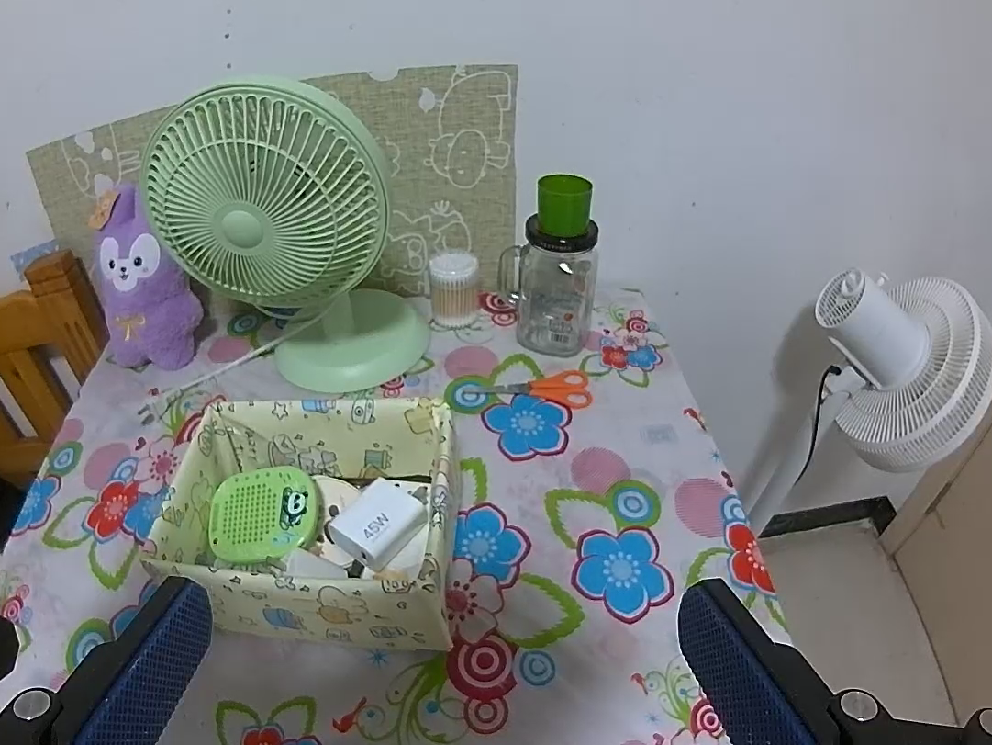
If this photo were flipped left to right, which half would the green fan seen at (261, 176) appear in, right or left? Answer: Right.
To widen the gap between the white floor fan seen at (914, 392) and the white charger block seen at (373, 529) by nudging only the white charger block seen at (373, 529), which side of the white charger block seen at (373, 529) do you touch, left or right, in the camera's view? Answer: Right.
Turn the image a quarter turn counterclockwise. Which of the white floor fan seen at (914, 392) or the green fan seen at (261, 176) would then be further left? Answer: The green fan.
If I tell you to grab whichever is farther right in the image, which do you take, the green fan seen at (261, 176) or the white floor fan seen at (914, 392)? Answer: The white floor fan.
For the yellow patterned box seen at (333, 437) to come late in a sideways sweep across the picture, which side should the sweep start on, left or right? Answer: Right.
